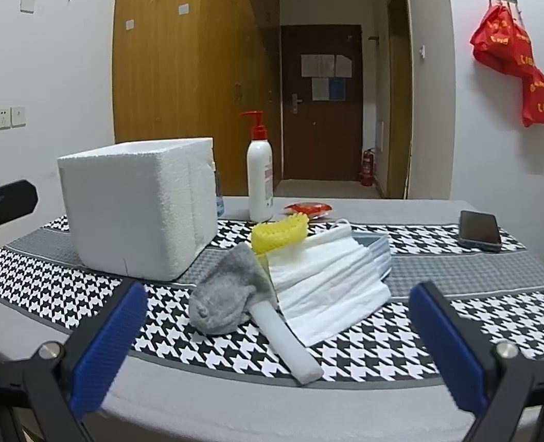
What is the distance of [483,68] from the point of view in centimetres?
109.8

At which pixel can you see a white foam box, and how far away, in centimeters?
(136, 214), 34.6 centimeters

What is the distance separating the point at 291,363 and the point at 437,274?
24.0 centimetres

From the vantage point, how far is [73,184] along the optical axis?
0.349 m

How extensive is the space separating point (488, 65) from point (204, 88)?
57.31 inches

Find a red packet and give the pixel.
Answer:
(307, 208)

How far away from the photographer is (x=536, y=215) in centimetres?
126.0

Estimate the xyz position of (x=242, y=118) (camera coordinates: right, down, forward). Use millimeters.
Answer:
(-229, -776, 2297)

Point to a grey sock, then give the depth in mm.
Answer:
(224,294), 295 mm

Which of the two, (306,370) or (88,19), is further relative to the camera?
(88,19)

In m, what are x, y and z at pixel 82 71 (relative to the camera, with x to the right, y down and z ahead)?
(-1.013, -0.762, 1.304)

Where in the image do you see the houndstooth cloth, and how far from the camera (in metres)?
(45,284), 0.349 metres

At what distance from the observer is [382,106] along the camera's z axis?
10.284ft

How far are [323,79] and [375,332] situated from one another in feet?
12.836

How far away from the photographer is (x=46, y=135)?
1.157 meters

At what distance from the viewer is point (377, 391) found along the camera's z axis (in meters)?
0.211

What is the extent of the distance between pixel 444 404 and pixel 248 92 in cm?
252.4

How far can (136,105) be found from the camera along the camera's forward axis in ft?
5.235

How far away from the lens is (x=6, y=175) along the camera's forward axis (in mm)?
957

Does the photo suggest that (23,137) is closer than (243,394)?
No

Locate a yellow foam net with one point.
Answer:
(278,232)

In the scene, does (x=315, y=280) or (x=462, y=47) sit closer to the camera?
(x=315, y=280)

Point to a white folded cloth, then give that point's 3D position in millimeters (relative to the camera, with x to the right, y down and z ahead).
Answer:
(330, 278), at (60, 60, 322)
